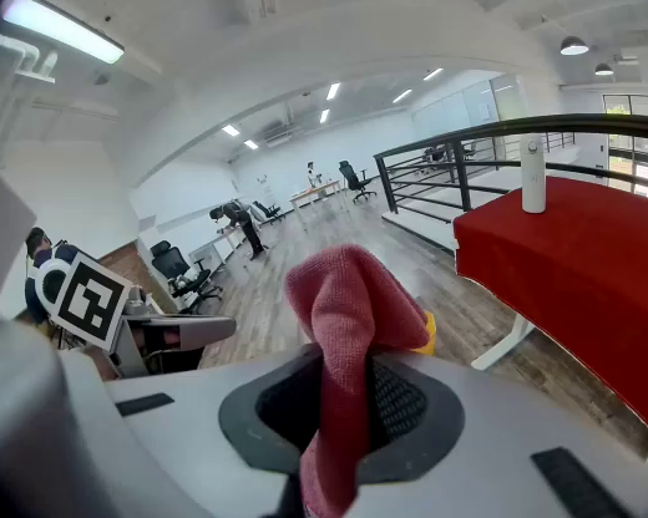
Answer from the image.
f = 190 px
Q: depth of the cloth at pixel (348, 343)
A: About 83mm.
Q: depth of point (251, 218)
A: About 3765mm.
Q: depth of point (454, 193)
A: About 2575mm.
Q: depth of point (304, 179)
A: About 5906mm.
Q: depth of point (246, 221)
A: About 3667mm.
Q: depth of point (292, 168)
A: About 5813mm.
